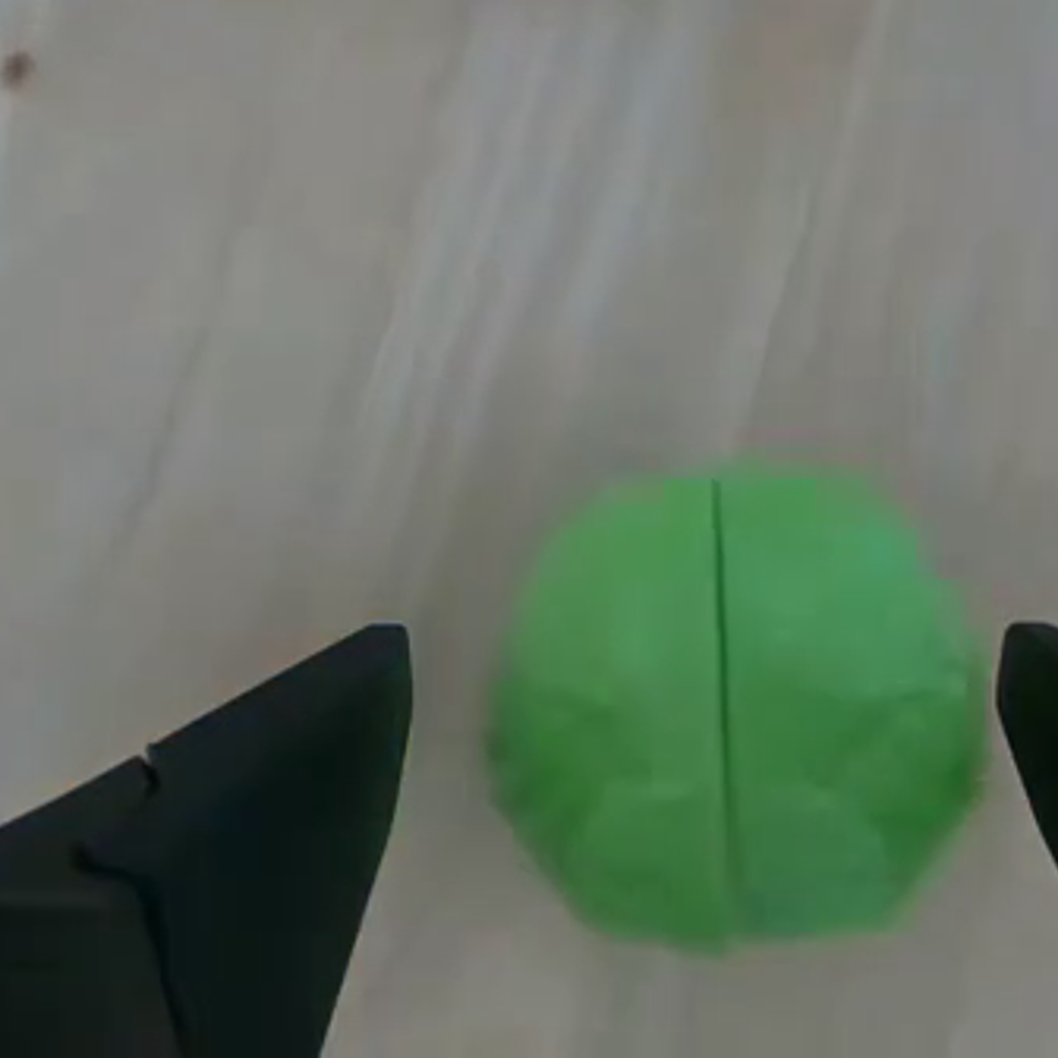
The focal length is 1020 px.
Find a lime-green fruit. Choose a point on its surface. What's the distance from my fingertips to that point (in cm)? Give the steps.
Where the fingertips would meet: pixel (716, 678), depth ~ 11.0 cm
Lime-green fruit: pixel (735, 732), depth ~ 9.0 cm
Ahead = object depth - fingertip depth = 9.0 - 11.0 = -2.0 cm
Right of the fingertips ~ 0.0 cm
Down from the fingertips ~ 0.1 cm
Distance = sqrt(ahead**2 + right**2 + down**2) = sqrt((-2.0)**2 + 0.0**2 + 0.1**2) = 2.0 cm
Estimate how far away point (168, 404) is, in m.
0.120
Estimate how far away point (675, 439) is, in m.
0.127
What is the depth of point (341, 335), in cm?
12.2
